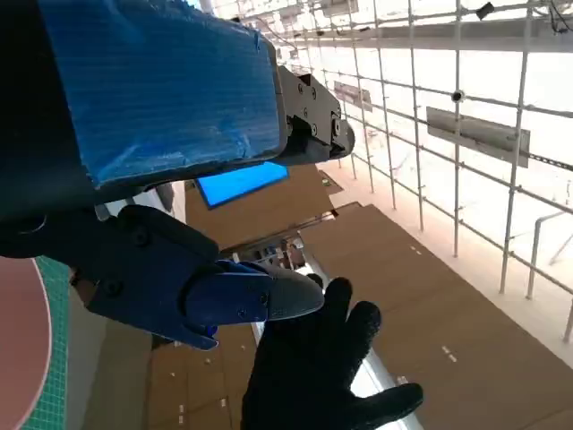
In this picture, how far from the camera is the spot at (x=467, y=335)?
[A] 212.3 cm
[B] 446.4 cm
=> A
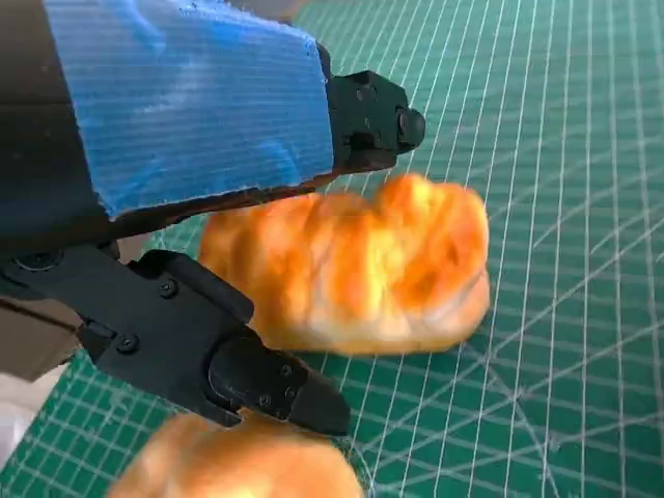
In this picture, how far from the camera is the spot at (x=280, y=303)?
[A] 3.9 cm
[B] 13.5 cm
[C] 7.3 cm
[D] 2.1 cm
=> B
